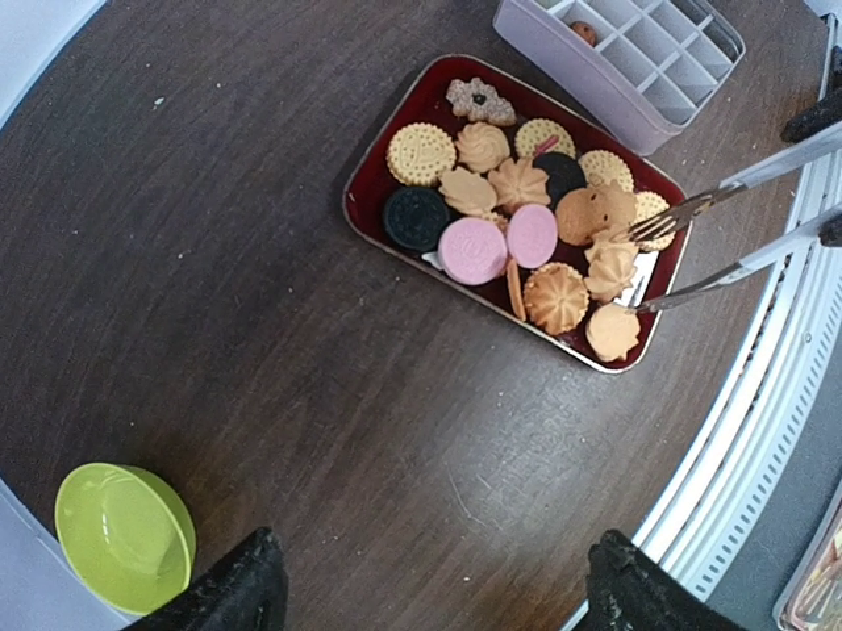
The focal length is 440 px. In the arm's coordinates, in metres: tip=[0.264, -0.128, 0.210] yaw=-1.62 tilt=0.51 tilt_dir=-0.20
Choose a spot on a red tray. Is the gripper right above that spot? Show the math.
Red tray: at (370, 187)
Going straight down, the gripper lands at: (412, 430)
Offset right in the picture ≈ -0.031 m
Offset up in the picture ≈ 0.167 m
Picture right, in the arm's axes = (cos(yaw), sin(yaw)) = (cos(-1.62), sin(-1.62)) = (-0.049, -0.999)
Picture up, in the arm's axes = (-sin(yaw), cos(yaw)) = (0.999, -0.049)
Move = offset right × picture right + offset up × picture up = -0.031 × (-0.049, -0.999) + 0.167 × (0.999, -0.049) = (0.168, 0.023) m
Target = tip + move = (0.264, -0.128) + (0.168, 0.023) = (0.432, -0.105) m
Distance to move = √(0.168² + 0.023²) = 0.170 m
Lined up (within 0.02 m)? 0.170 ≥ 0.02, so no
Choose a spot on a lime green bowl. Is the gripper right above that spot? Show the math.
Lime green bowl: at (124, 526)
Going straight down, the gripper lands at: (412, 430)
Offset right in the picture ≈ -0.219 m
Offset up in the picture ≈ -0.083 m
Picture right, in the arm's axes = (cos(yaw), sin(yaw)) = (cos(-1.62), sin(-1.62)) = (-0.049, -0.999)
Picture up, in the arm's axes = (-sin(yaw), cos(yaw)) = (0.999, -0.049)
Move = offset right × picture right + offset up × picture up = -0.219 × (-0.049, -0.999) + (-0.083) × (0.999, -0.049) = (-0.072, 0.223) m
Target = tip + move = (0.264, -0.128) + (-0.072, 0.223) = (0.192, 0.095) m
Distance to move = √((-0.072)² + 0.223²) = 0.234 m
Lined up (within 0.02 m)? 0.234 ≥ 0.02, so no
